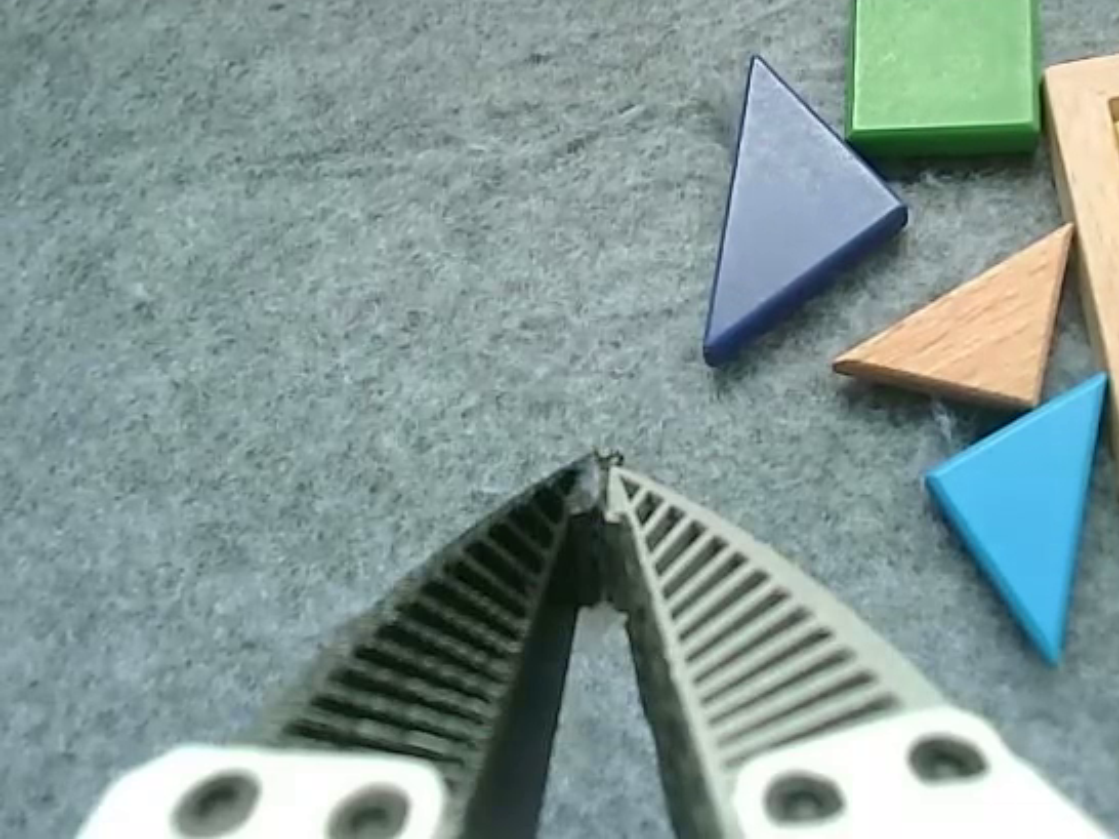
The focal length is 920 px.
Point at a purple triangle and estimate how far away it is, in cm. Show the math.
Pixel: (790, 210)
Endpoints: (729, 209), (892, 237)
Size in pixels = sqrt((892 - 729)^2 + (237 - 209)^2) = 165 px
Physical size ≈ 3.1 cm
Depth = focal length * physical size / size in pixels = 920 * 3.1 / 165 = 17.3 cm
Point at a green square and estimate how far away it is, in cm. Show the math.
Pixel: (943, 60)
Endpoints: (848, 70), (1038, 66)
Size in pixels = sqrt((1038 - 848)^2 + (70 - 66)^2) = 190 px
Physical size ≈ 3.4 cm
Depth = focal length * physical size / size in pixels = 920 * 3.4 / 190 = 16.5 cm
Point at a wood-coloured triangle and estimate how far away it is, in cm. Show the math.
Pixel: (974, 341)
Endpoints: (950, 292), (1018, 409)
Size in pixels = sqrt((1018 - 950)^2 + (409 - 292)^2) = 135 px
Physical size ≈ 2.3 cm
Depth = focal length * physical size / size in pixels = 920 * 2.3 / 135 = 15.7 cm
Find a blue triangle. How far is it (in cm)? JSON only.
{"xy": [1029, 497], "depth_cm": 14.6}
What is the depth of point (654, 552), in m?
0.108
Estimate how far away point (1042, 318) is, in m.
0.154
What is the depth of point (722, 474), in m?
0.169
